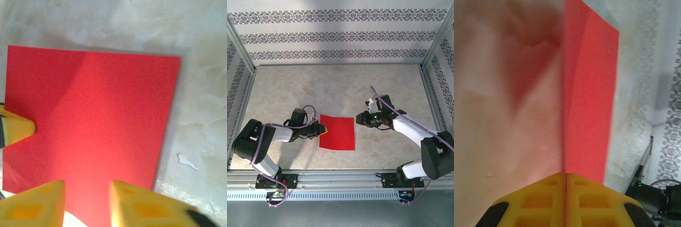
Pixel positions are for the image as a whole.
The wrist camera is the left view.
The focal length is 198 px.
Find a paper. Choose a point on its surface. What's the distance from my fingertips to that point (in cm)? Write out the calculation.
Where the fingertips would meet: at (88, 189), depth ~ 9.3 cm
Paper: at (92, 114), depth ~ 20.3 cm
Forward = object depth - fingertip depth = 20.3 - 9.3 = 11.0 cm
Right of the fingertips ~ 0.5 cm
Down from the fingertips ~ -3.7 cm
Total distance = sqrt(forward**2 + right**2 + down**2) = sqrt(11.0**2 + 0.5**2 + (-3.7)**2) = 11.6 cm
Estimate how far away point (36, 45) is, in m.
0.283
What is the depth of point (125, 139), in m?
0.184
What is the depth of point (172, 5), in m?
0.148
